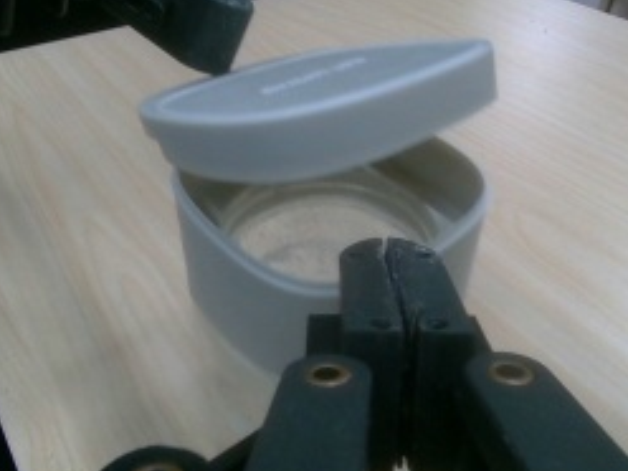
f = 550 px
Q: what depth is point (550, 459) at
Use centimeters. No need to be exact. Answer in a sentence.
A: Seen from the camera, point (550, 459) lies at a depth of 5 centimeters.
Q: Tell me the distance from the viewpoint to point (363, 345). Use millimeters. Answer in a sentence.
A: Measured from the camera, point (363, 345) is 76 millimeters away.
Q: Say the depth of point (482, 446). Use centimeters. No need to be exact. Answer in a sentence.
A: Point (482, 446) has a depth from the camera of 6 centimeters.
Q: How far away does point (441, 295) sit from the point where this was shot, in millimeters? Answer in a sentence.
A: Point (441, 295) lies at roughly 85 millimeters from the camera.
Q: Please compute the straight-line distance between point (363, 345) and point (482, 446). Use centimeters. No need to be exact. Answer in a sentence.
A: The actual distance between point (363, 345) and point (482, 446) is close to 2 centimeters.
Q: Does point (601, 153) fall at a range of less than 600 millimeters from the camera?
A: yes
